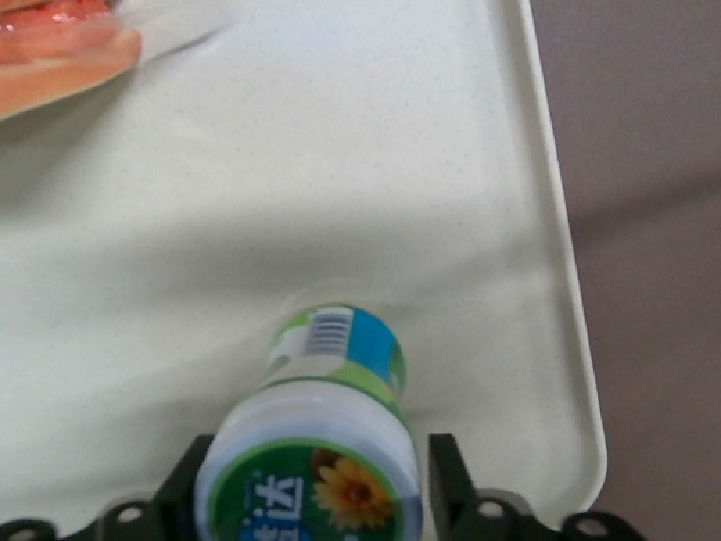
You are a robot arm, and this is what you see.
Relative to the camera, point (2, 414) sits at a depth of 8 inches.
Point (35, 9) appears at a camera distance of 5 inches.
The nearer to the camera, of point (635, 475) and point (610, 154), is point (610, 154).
From the viewpoint of this photo, point (146, 262) is 8 inches away.
The picture puts point (76, 147) at a depth of 7 inches.
